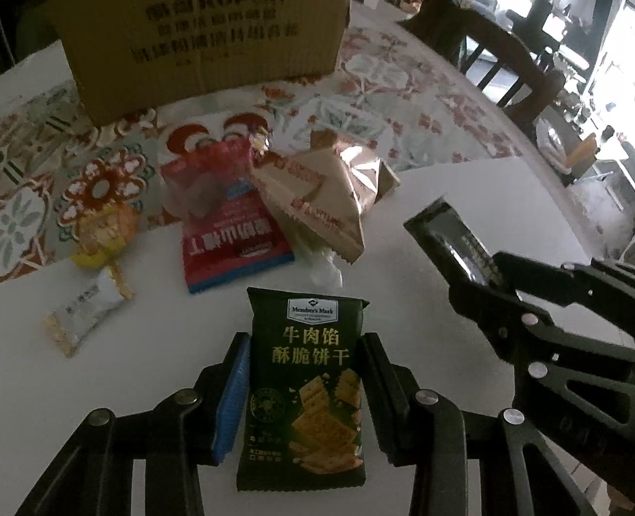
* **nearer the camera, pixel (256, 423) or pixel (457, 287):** Pixel (256, 423)
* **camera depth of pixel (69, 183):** 16.3 cm
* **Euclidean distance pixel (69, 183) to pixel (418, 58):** 40.7 cm
